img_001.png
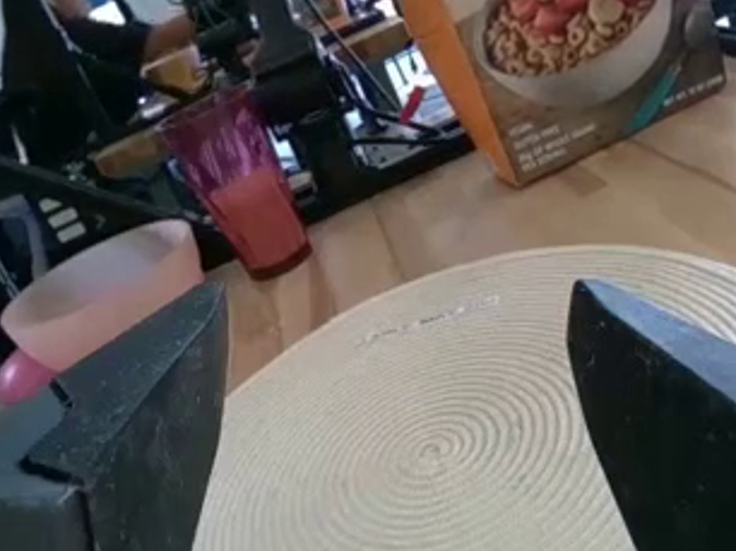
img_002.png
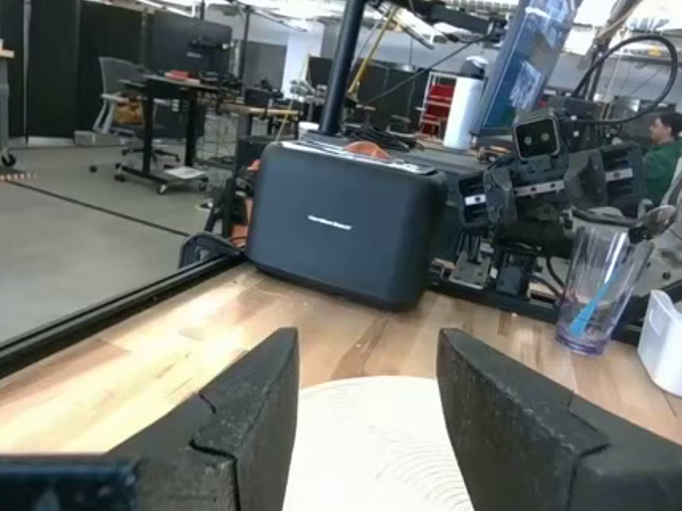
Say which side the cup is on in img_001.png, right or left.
left
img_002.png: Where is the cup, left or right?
right
